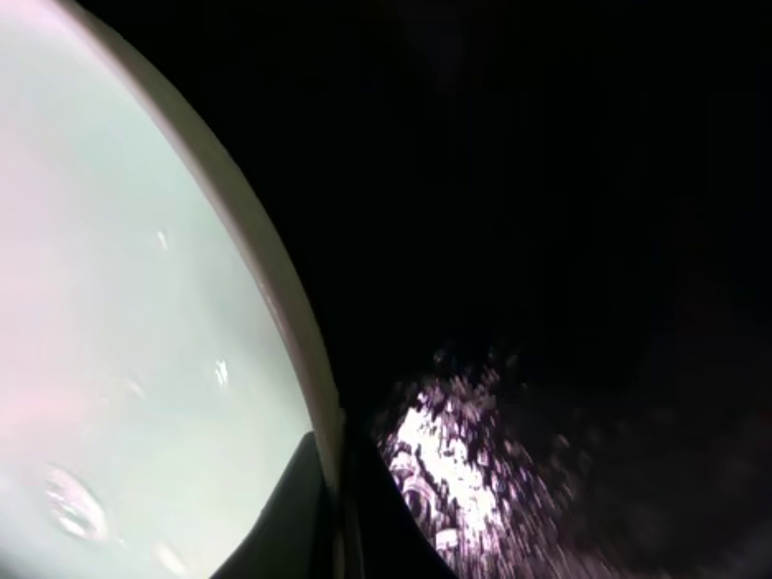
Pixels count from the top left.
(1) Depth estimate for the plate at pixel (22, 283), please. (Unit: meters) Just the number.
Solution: 0.134
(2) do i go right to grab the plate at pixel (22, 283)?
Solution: No.
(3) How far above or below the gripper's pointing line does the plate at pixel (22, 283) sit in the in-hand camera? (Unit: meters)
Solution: 0.015 up
